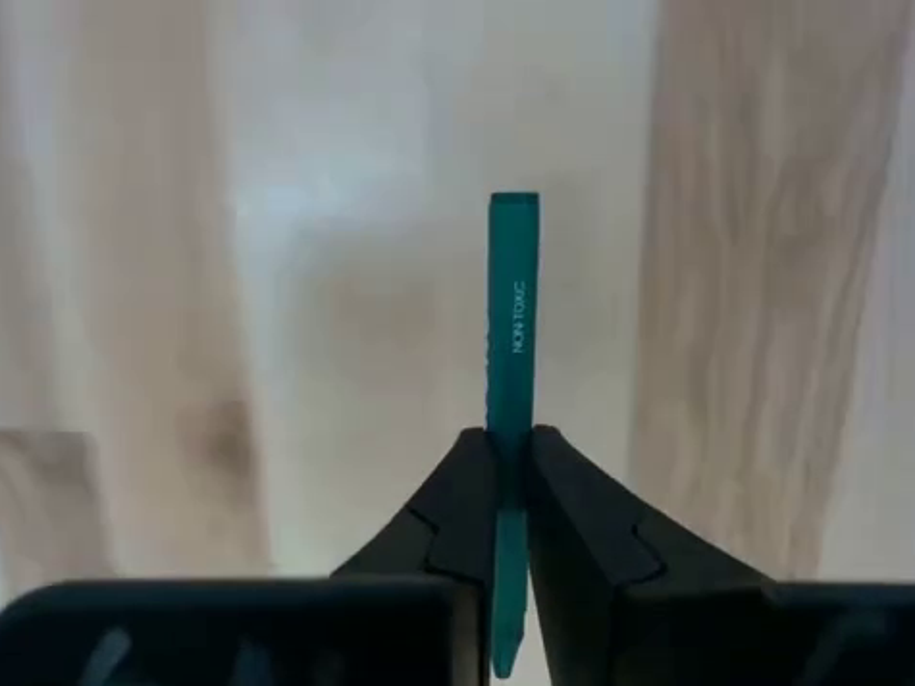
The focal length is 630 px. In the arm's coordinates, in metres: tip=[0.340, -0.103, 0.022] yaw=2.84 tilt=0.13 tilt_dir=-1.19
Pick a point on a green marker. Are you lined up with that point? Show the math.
Green marker: at (509, 330)
Where the gripper would land: (514, 405)
Offset right in the image ≈ -0.001 m
Offset up in the image ≈ 0.026 m
Image right, in the arm's axes = (cos(yaw), sin(yaw)) = (cos(2.84), sin(2.84)) = (-0.955, 0.297)
Image up, in the arm's axes = (-sin(yaw), cos(yaw)) = (-0.297, -0.955)
Move = offset right · image right + offset up · image up = -0.001 · (-0.955, 0.297) + 0.026 · (-0.297, -0.955) = (-0.007, -0.025) m
Target = tip + move = (0.340, -0.103) + (-0.007, -0.025) = (0.333, -0.128) m
Distance to move = √((-0.007)² + (-0.025)²) = 0.026 m
Lined up (within 0.02 m)? 0.026 ≥ 0.02, so no
